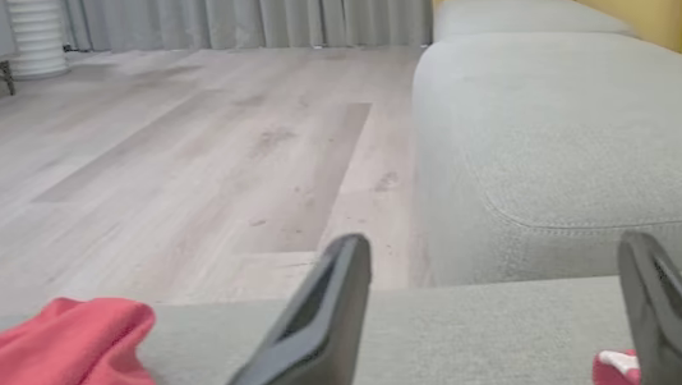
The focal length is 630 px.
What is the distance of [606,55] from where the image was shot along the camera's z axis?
3.541ft

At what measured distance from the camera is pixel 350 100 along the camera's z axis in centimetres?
241.1

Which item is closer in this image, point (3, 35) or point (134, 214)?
point (134, 214)

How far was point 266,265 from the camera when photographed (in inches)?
48.94

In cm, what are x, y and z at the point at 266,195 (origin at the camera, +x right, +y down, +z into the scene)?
(-17.1, 0.7, 158.8)

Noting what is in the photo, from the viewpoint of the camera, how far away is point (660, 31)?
1.529 meters

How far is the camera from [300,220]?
1.422m

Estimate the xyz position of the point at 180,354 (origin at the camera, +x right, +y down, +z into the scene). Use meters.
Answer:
(-0.080, 0.083, 0.344)

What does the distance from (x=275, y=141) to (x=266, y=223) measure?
60.7 centimetres

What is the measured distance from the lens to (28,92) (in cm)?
287.8

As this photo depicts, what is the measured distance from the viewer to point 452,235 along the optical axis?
677 millimetres

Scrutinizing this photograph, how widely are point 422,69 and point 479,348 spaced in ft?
3.702

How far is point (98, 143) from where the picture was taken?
2.095m

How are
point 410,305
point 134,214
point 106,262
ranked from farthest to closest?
1. point 134,214
2. point 106,262
3. point 410,305

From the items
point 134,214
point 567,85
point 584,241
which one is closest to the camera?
point 584,241

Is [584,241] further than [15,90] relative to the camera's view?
No

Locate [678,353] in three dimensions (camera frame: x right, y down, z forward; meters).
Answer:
(0.043, 0.021, 0.072)

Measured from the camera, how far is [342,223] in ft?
4.540

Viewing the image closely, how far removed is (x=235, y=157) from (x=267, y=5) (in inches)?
77.56

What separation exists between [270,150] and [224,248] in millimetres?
617

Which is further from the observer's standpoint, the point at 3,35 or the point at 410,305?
the point at 3,35

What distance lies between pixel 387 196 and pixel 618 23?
0.904 meters

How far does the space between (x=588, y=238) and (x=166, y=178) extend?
4.585 feet
